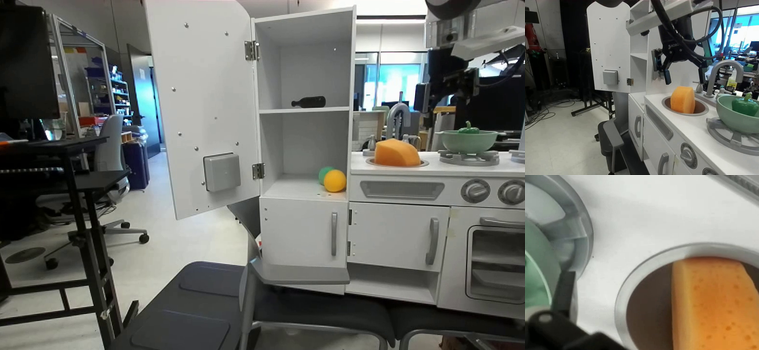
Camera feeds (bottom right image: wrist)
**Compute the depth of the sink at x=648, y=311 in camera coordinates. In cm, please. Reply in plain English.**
31.3 centimeters.

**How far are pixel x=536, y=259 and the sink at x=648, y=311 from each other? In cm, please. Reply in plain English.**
It's about 13.0 centimeters.

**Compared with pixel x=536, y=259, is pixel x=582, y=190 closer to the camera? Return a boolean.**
false

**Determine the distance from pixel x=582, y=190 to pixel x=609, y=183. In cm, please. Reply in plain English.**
Around 2.4 centimeters.

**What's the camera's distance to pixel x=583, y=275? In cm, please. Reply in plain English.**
The depth is 31.0 centimeters.

